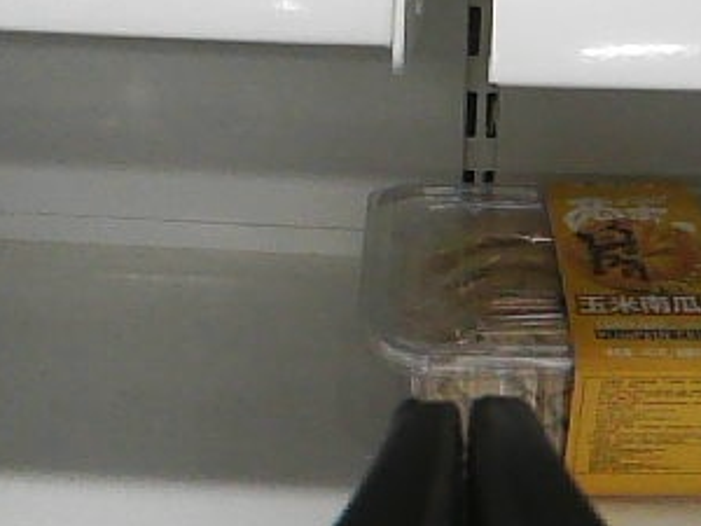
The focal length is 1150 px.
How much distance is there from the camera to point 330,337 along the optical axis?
2.043ft

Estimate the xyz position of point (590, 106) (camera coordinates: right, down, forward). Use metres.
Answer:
(0.131, -0.086, 0.620)

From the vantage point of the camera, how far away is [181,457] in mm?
545

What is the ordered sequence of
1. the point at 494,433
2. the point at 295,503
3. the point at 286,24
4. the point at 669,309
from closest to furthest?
1. the point at 494,433
2. the point at 286,24
3. the point at 669,309
4. the point at 295,503

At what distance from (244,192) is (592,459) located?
0.953ft

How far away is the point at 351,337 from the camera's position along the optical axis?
622mm

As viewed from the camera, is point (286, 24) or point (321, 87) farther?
point (321, 87)

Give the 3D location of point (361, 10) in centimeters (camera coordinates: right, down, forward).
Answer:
(0.2, -5.4, 24.5)

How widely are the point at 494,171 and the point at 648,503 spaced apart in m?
0.226

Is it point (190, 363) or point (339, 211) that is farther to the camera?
point (339, 211)

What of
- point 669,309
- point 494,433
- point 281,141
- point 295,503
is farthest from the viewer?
point 281,141

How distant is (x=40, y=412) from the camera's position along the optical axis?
0.579 meters

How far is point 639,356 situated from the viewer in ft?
1.455

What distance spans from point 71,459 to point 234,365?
0.312 ft

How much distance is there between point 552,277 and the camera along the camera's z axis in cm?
49.4

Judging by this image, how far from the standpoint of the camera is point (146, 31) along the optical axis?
0.254m

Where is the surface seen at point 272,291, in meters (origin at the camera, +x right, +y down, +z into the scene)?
(-0.044, 0.016, 0.665)

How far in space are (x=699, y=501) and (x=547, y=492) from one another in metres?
0.434

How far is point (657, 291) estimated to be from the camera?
47.4cm

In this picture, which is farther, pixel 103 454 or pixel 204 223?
pixel 204 223

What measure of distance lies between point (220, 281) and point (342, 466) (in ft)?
0.584

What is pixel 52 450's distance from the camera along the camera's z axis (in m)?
0.554

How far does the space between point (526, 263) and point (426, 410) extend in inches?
15.72
